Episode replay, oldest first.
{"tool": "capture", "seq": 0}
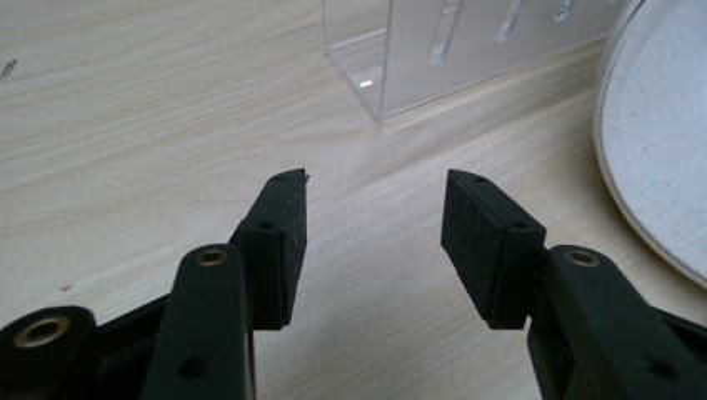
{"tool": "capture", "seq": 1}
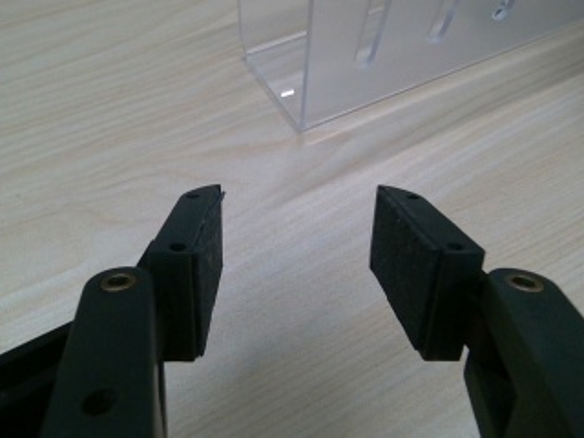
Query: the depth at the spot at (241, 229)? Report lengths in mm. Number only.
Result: 161
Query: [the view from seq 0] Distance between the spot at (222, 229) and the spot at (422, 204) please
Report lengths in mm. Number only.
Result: 88
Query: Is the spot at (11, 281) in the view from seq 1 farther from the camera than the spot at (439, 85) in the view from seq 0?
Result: nope
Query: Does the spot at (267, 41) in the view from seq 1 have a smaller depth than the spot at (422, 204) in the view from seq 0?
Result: nope
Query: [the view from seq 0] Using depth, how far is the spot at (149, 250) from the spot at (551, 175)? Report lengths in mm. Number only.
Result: 183
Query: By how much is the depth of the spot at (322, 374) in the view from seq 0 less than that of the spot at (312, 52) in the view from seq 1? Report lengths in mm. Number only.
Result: 25
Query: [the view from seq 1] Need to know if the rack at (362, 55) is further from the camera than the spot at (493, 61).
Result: nope
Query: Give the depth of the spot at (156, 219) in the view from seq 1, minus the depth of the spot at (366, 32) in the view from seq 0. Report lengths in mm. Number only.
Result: -62
